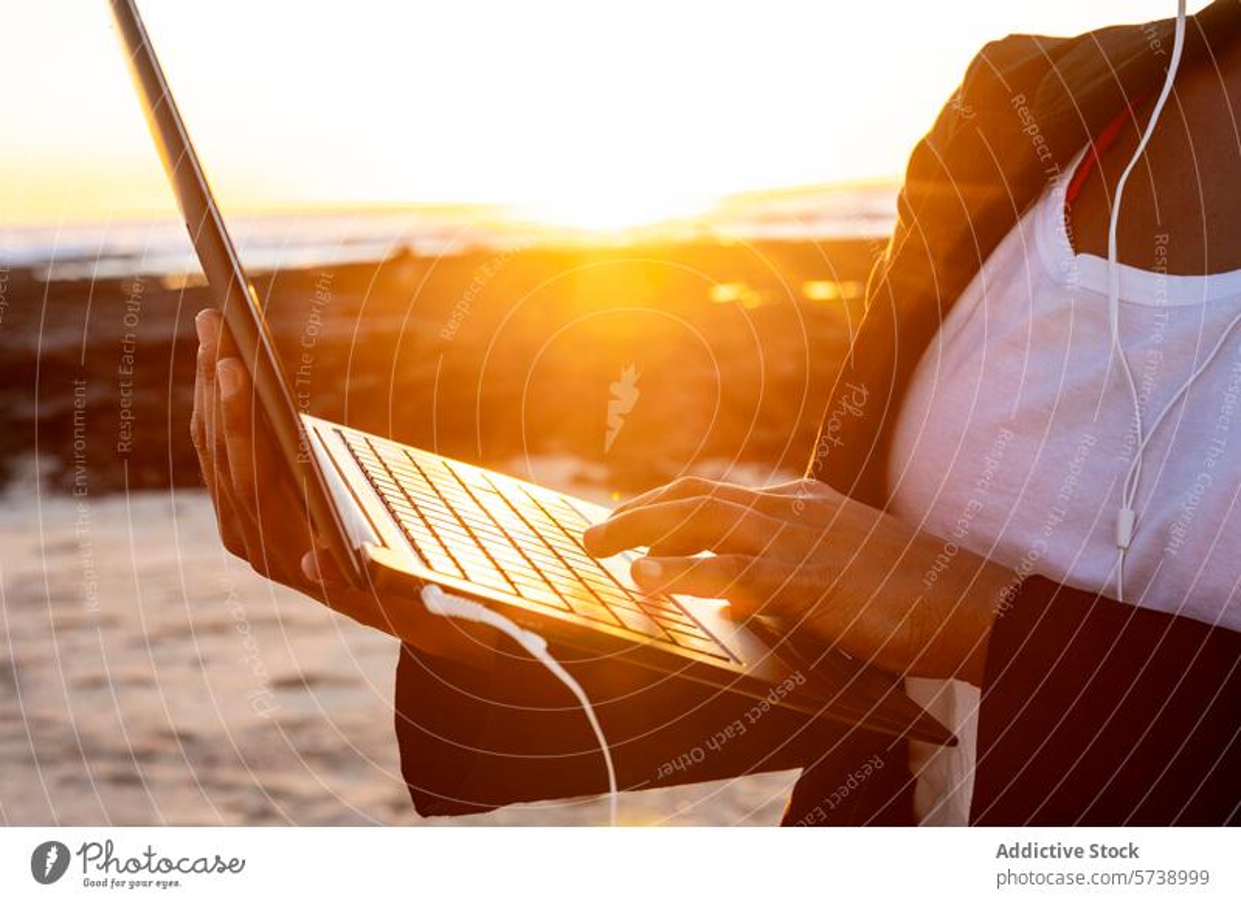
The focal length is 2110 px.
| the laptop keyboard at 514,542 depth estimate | 36.7 inches |
